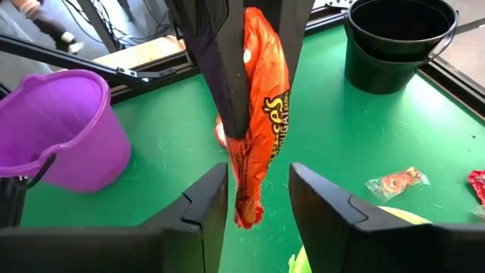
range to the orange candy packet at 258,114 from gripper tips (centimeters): 3.5
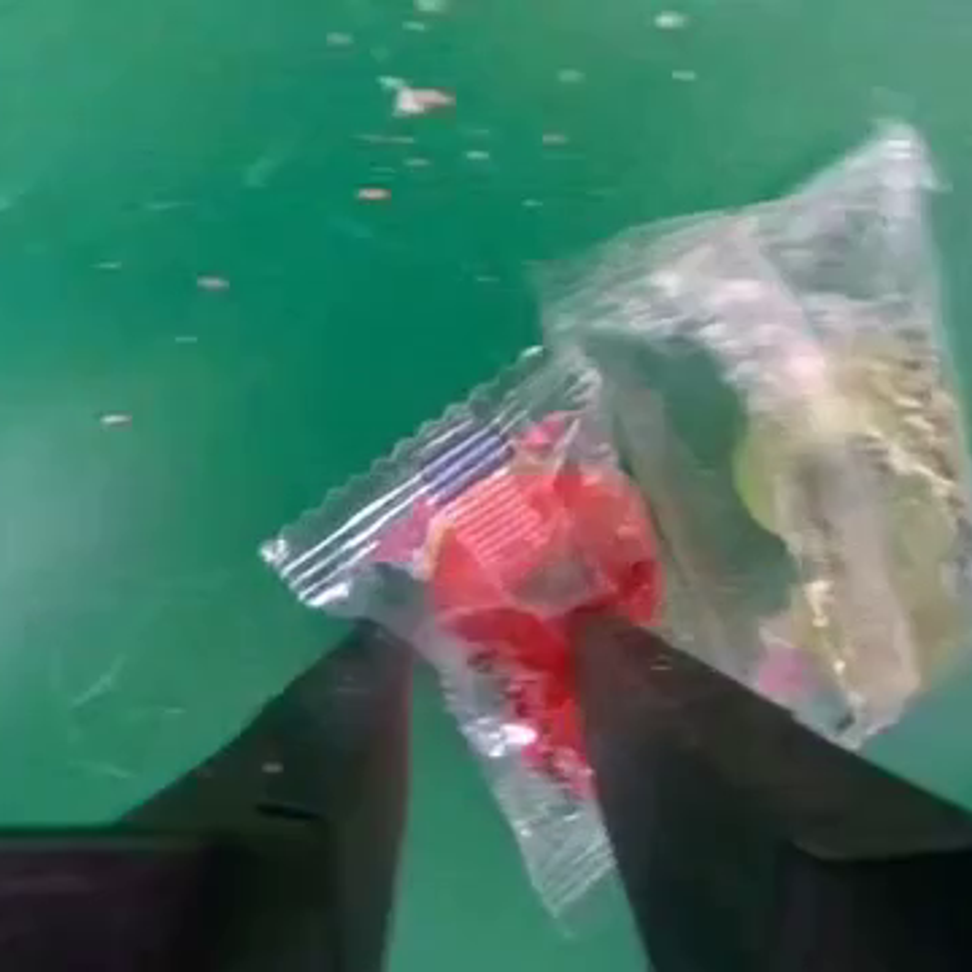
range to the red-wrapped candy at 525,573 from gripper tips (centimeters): 1.7
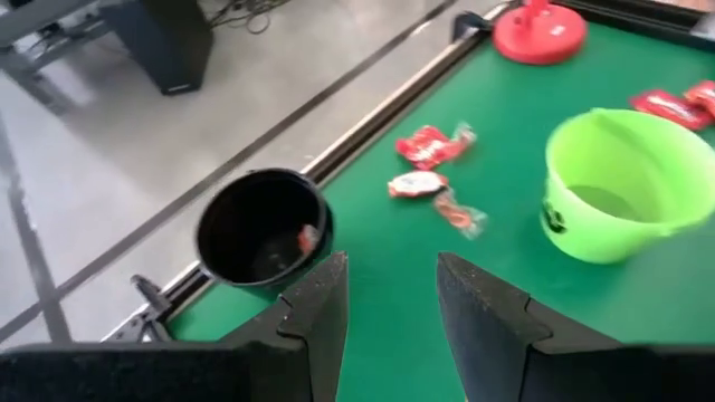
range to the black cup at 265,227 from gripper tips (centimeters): 40.6
